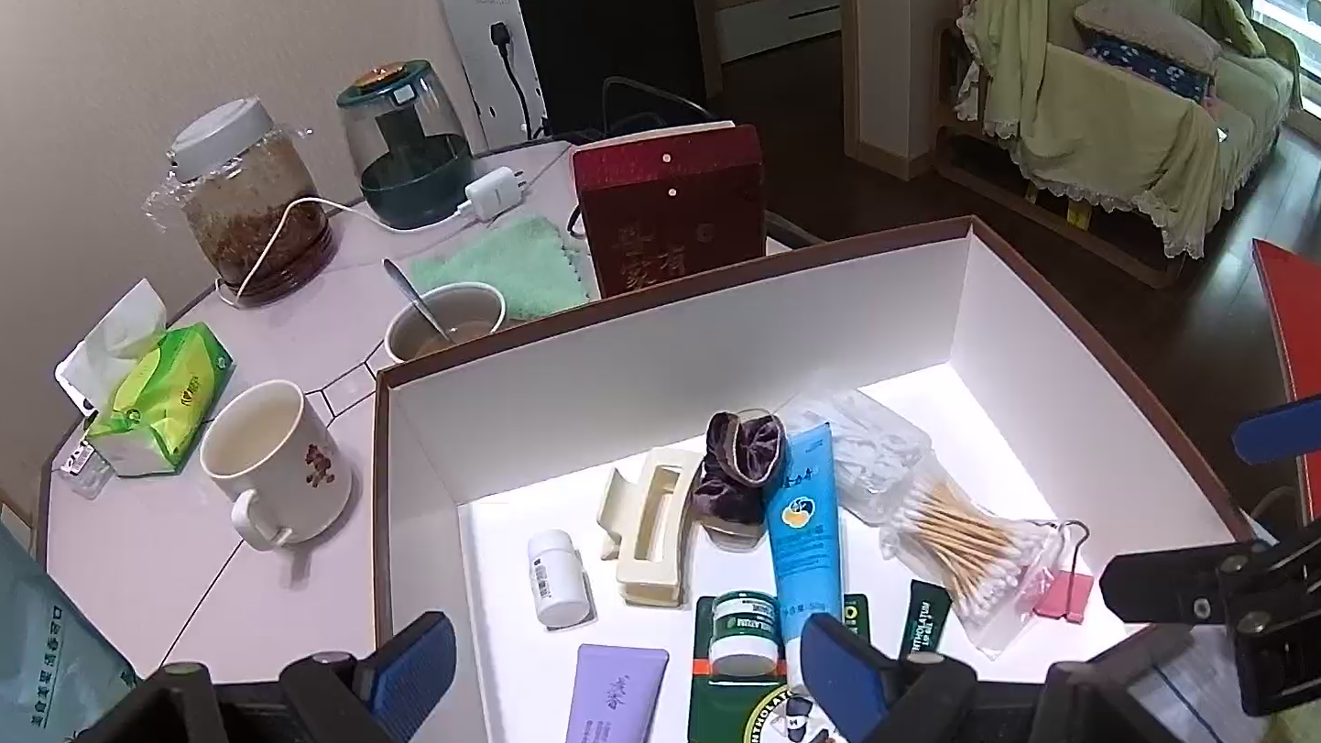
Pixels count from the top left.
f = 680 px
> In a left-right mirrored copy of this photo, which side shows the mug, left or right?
Right.
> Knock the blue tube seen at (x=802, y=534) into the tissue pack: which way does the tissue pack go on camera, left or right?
Left.
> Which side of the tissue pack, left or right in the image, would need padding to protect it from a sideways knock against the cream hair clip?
Right.
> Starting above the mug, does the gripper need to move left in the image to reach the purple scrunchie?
No.
